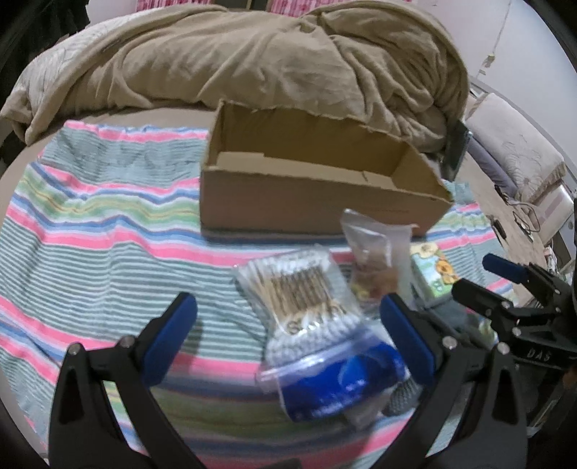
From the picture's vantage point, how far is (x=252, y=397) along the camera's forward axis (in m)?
0.111

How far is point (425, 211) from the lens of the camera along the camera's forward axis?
0.193 m

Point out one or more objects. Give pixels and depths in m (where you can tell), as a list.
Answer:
- blue-capped packet (339,386): 0.095 m
- cartoon (432,274): 0.170 m
- open cardboard box (307,194): 0.156 m
- striped towel (90,231)
- rumpled beige blanket (252,61): 0.308 m

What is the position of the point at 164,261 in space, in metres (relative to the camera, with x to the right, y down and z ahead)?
(-0.094, 0.021, 0.151)

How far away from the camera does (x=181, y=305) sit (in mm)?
93

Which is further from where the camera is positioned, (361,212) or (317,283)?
(361,212)

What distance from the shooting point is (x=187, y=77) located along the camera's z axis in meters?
0.302

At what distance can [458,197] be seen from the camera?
14.39 inches

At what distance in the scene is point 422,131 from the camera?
445 mm

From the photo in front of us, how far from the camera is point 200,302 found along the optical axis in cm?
13.9

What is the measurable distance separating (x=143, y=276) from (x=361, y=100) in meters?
0.473

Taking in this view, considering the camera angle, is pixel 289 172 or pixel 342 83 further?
pixel 342 83

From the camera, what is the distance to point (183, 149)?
0.233 metres

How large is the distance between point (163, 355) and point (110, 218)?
0.512 ft

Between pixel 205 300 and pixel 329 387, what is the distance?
0.098 metres

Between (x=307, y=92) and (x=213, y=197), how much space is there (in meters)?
0.337

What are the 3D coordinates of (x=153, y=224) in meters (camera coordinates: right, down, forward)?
(-0.121, -0.008, 0.174)

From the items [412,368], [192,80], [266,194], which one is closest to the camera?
[412,368]
